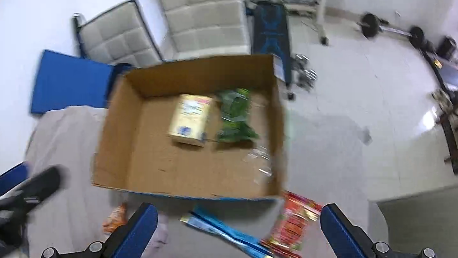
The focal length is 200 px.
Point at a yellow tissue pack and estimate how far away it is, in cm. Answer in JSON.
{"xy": [191, 119], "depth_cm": 35.1}
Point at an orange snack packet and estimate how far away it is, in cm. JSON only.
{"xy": [116, 217], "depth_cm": 31.4}
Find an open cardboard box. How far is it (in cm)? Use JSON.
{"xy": [163, 164], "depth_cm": 37.1}
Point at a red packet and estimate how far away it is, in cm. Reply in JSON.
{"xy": [293, 224], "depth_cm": 30.8}
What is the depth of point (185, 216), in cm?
33.2
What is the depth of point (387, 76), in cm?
124.1
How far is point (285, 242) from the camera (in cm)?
29.6
